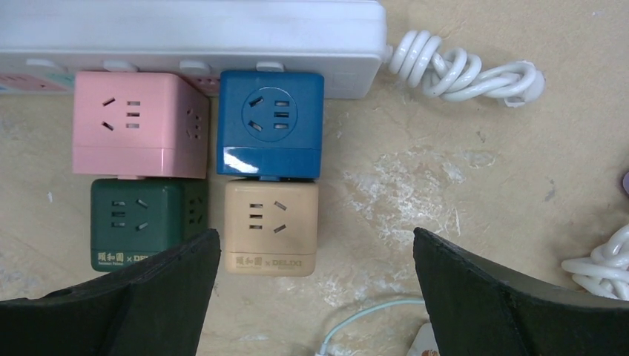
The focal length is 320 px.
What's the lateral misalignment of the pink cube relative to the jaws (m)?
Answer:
Left by 0.099 meters.
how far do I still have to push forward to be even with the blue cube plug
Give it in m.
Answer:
About 0.073 meters.
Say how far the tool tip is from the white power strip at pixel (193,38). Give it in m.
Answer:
About 0.117 meters.
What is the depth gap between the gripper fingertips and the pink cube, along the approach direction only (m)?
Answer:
About 0.069 meters.
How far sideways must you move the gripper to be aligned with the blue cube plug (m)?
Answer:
Left by 0.026 meters.
